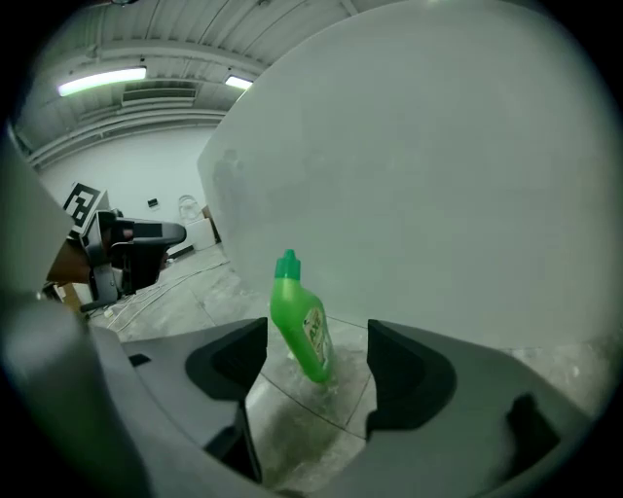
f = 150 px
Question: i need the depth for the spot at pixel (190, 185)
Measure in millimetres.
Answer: 2204 mm

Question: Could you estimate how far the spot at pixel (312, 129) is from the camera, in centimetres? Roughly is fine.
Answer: 19 cm

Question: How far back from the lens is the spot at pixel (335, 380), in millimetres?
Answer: 213 mm

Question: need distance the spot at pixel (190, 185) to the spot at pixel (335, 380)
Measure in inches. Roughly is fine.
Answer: 136 in

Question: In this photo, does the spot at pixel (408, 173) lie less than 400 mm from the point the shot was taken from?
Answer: yes

